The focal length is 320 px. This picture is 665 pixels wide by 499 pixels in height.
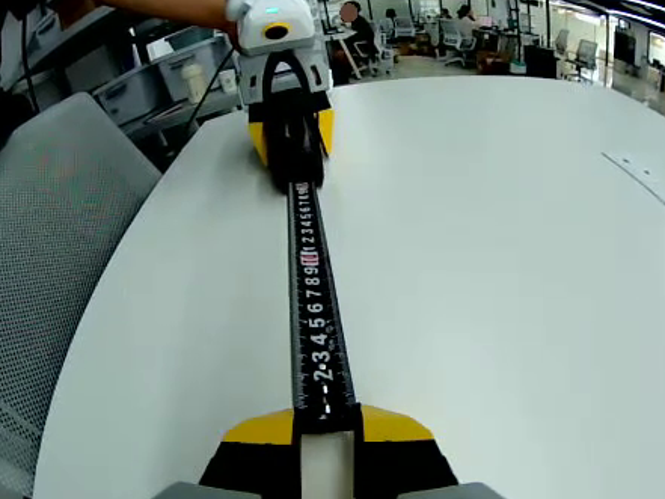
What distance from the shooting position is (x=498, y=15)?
367.7 centimetres

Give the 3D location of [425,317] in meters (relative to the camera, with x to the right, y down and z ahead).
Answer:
(0.050, 0.036, 0.163)

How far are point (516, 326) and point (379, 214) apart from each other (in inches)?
5.15

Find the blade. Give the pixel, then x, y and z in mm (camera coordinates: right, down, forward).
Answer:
[315,309], at (-9, 32, 166)

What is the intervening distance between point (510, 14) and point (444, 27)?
1.164 m

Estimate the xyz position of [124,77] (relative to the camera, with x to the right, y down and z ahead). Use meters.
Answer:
(-0.926, -0.779, 1.047)

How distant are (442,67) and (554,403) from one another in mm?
5083

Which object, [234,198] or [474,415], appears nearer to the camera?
[474,415]

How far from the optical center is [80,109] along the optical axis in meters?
0.291

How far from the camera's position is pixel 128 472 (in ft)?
0.356

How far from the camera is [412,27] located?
4.751 m

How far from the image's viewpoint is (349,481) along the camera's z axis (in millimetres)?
105

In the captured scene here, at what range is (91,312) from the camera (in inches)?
8.10

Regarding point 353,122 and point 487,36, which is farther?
point 487,36

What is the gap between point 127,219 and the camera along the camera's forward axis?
352 mm

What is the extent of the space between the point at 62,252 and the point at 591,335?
0.451 meters

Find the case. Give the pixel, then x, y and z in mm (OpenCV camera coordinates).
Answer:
[288,134], at (-38, -100, 263)

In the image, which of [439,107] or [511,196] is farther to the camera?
[439,107]

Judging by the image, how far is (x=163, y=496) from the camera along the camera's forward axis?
0.150 ft
